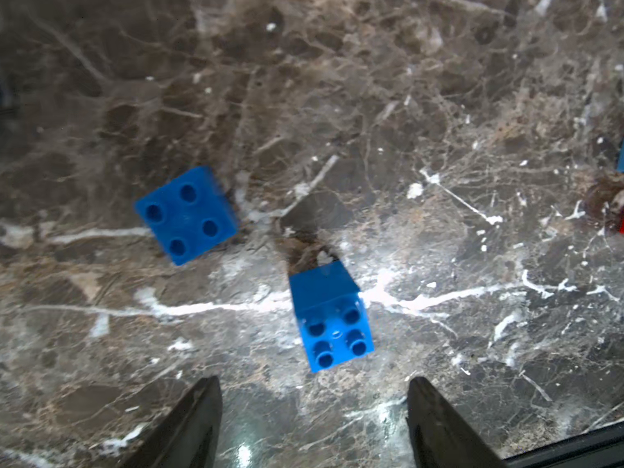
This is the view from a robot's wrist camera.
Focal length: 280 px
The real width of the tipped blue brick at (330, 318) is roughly 31 mm.
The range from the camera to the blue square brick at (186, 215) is 121 mm.
